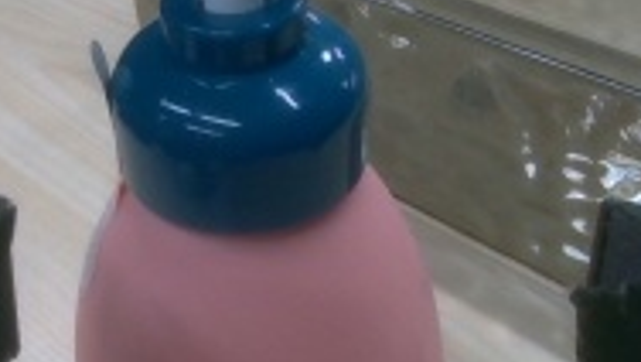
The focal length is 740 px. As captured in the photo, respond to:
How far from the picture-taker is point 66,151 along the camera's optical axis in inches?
11.53

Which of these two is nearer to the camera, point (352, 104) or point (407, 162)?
point (352, 104)

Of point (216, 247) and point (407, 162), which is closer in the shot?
point (216, 247)

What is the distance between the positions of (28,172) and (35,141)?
20mm

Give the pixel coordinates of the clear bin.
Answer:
[612,32]

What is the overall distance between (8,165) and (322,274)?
0.713 ft

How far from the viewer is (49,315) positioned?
9.10 inches

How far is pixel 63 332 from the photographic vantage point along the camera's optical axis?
226 millimetres

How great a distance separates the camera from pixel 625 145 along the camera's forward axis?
7.93 inches

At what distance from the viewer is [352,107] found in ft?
0.338

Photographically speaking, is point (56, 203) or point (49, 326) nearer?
point (49, 326)

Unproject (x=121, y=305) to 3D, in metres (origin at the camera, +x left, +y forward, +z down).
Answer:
(0.031, 0.111, 0.019)

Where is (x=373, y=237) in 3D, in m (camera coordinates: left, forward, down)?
(-0.008, 0.115, 0.009)

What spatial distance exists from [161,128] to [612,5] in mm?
296

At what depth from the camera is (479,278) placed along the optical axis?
24.9 centimetres

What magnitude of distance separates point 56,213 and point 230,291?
0.596 ft

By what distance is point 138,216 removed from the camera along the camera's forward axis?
0.109m

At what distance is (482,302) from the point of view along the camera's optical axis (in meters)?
0.242
